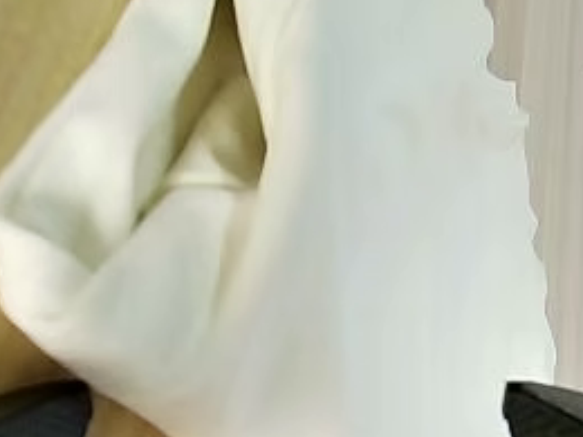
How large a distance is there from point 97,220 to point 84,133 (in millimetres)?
16

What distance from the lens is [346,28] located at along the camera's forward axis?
161 millimetres

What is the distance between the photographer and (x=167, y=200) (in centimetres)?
10.5

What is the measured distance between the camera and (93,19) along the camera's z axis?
0.124 meters

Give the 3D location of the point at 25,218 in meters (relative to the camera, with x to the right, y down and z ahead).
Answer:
(-0.036, 0.000, 0.090)

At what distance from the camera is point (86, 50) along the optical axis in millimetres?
121

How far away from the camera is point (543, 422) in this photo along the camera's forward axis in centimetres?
8.7

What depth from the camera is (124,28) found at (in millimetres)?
123

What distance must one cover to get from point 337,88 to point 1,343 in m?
0.092

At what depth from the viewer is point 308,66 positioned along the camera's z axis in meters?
0.140

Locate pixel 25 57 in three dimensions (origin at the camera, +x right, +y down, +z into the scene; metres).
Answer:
(-0.041, -0.024, 0.108)

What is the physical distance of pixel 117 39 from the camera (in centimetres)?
12.2

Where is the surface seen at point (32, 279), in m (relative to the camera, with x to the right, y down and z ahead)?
(-0.031, 0.007, 0.080)

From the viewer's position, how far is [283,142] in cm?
13.0
